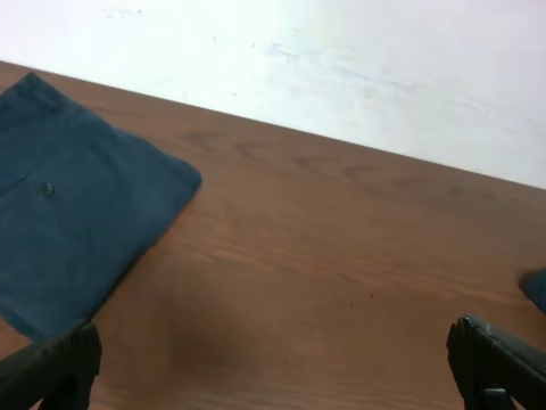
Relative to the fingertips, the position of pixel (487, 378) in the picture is lower.
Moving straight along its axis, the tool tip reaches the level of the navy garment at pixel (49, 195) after 0.270 metres.
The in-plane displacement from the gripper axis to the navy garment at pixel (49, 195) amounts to 0.231 metres left and 0.083 metres down.
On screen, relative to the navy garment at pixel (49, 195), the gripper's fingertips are lower.
